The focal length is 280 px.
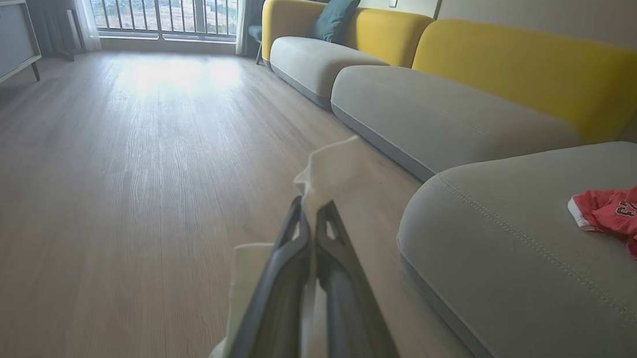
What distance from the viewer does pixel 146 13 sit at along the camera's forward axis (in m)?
2.788

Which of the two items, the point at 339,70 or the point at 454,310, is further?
the point at 339,70

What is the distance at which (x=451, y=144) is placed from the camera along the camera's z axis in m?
1.019

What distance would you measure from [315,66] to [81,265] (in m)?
1.585

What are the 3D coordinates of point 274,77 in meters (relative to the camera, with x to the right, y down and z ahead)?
(-0.401, -0.913, 2.487)

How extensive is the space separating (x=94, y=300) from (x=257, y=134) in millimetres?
987

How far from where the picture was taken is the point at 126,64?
2288 millimetres

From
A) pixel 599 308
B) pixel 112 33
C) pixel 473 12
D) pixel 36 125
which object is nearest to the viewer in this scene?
pixel 599 308

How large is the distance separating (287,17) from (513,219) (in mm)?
2590

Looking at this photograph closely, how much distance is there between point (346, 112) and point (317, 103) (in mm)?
385

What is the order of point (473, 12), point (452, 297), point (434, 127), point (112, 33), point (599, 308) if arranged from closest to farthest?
1. point (599, 308)
2. point (452, 297)
3. point (434, 127)
4. point (473, 12)
5. point (112, 33)

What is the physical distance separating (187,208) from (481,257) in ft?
2.746

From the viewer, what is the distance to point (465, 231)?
1.784 ft

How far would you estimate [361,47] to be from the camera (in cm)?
221.6

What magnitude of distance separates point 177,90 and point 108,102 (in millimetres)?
426

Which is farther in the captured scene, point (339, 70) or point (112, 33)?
point (112, 33)

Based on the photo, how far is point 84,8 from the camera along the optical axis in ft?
7.430

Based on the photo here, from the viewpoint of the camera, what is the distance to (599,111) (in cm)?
102.3

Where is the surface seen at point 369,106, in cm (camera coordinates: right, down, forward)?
(25.3, -36.5, 140.0)

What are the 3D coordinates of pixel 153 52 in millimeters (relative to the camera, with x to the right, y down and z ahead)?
(-1666, -1278, 2781)

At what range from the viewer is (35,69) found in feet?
5.266

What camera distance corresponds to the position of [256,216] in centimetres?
93.4
